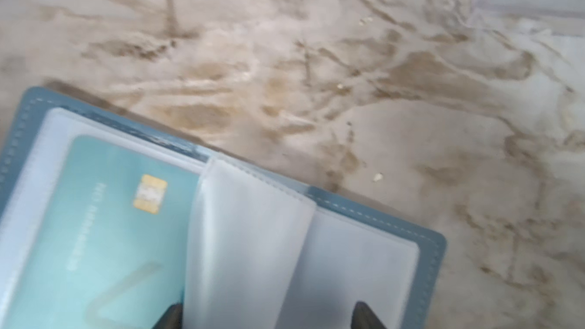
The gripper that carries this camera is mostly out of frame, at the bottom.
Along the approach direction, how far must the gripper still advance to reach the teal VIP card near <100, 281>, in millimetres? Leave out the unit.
6
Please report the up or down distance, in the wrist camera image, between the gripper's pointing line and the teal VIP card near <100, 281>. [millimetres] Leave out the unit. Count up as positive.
11
